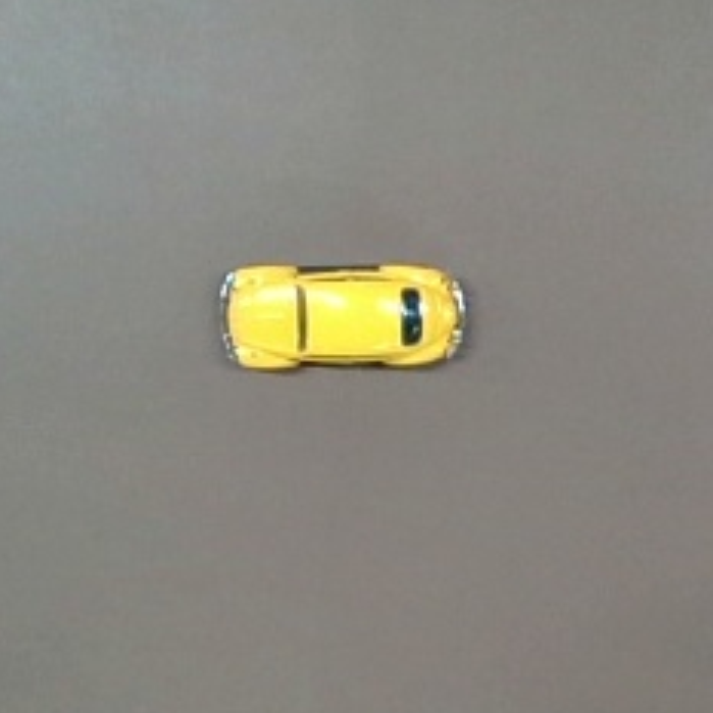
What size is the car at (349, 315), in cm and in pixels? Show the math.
Physical size ≈ 11.2 cm
Edge pixels: (221, 319), (466, 313)
Apparent size = √((466 - 221)² + (319 - 313)²) = 245 px
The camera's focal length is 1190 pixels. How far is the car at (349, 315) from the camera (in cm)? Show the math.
Depth = focal length × physical size / apparent size = 1190 × 11.2 / 245 = 54.4 cm
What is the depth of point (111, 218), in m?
0.56
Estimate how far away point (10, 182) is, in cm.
55.7
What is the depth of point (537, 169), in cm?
55.3
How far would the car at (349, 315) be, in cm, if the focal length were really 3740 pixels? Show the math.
Depth = focal length × physical size / apparent size = 3740 × 11.2 / 245 = 171.0 cm
